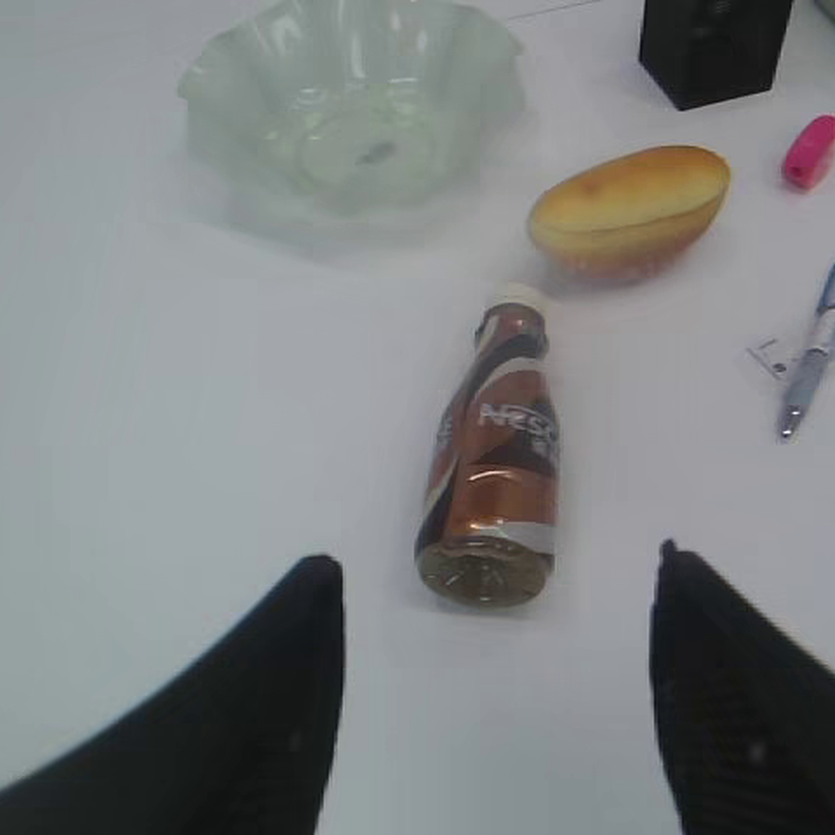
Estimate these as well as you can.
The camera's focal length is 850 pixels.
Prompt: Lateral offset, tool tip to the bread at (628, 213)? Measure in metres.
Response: My estimate is 0.072 m to the right.

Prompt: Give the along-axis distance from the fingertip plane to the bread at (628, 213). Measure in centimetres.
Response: The bread at (628, 213) is 35.1 cm ahead.

